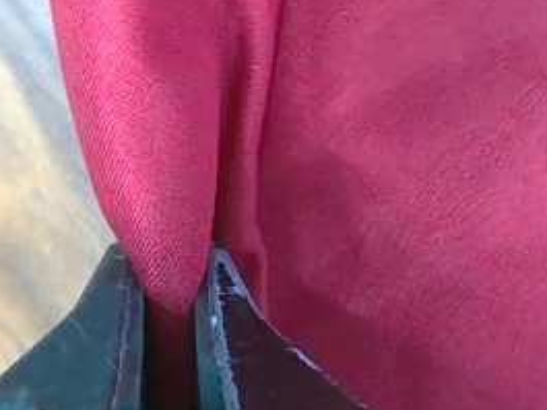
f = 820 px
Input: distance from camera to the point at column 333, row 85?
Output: about 137 millimetres
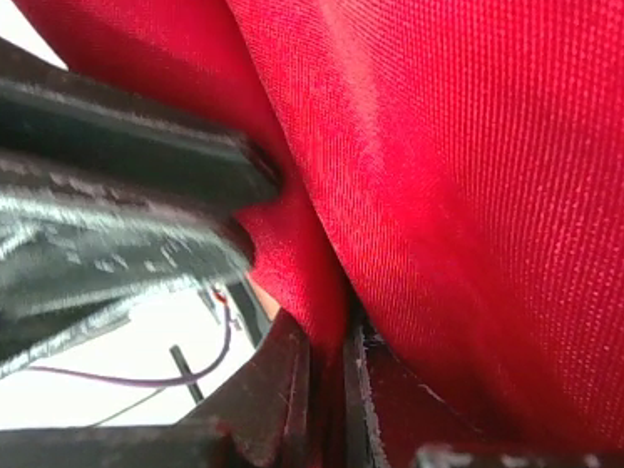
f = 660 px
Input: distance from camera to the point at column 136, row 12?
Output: about 124 millimetres
